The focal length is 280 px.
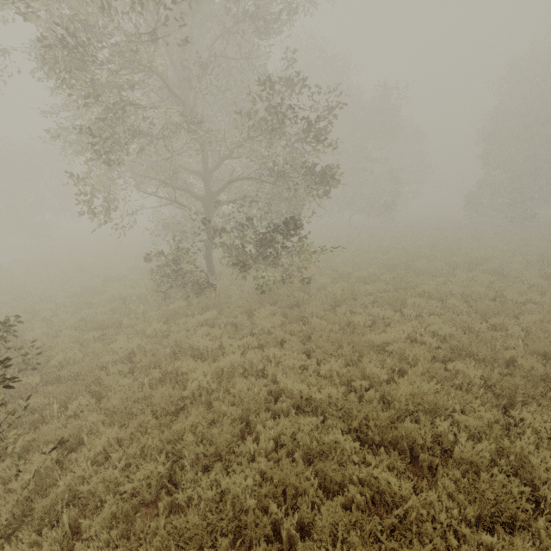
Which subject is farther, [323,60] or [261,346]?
[323,60]

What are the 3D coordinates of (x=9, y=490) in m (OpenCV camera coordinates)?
(-4.15, 3.34, 4.29)

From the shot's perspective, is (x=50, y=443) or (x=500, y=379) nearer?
(x=50, y=443)

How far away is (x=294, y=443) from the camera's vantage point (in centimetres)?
471

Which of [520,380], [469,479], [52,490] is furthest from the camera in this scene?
[520,380]

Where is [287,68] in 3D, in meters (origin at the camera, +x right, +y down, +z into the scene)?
(0.48, -7.97, 10.61)

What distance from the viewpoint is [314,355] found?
7344 millimetres

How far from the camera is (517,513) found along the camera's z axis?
3574mm

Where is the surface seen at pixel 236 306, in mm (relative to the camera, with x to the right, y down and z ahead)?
(-1543, 1204, 10852)

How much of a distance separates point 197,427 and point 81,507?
1.87 meters

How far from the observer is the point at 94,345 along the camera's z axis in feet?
25.5

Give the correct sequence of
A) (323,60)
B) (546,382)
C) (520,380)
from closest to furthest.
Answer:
(520,380), (546,382), (323,60)

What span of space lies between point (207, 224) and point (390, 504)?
12.2m

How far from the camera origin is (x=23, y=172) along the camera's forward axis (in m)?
28.0

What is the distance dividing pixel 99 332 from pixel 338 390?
767 cm

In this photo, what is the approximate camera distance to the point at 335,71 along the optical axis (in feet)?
88.2

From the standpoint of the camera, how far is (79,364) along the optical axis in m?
7.24

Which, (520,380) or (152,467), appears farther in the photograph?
(520,380)

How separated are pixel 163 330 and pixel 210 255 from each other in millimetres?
5856

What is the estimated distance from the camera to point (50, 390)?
18.3 ft

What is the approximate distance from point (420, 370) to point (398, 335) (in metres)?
1.31
